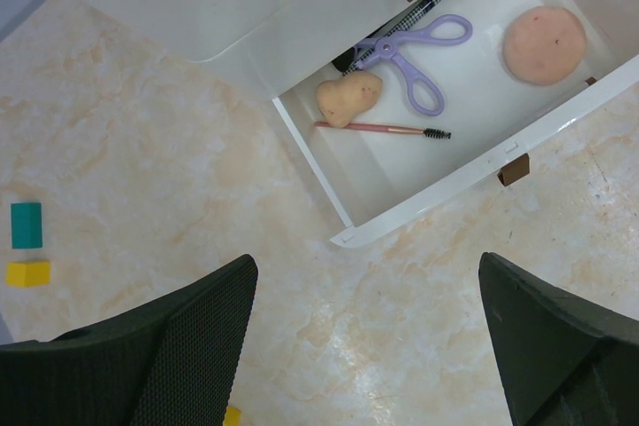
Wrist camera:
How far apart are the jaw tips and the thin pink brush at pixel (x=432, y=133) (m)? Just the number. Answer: 0.193
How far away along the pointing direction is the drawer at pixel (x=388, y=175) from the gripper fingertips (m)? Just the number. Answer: 0.155
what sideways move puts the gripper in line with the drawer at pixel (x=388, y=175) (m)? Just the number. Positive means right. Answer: 0.017
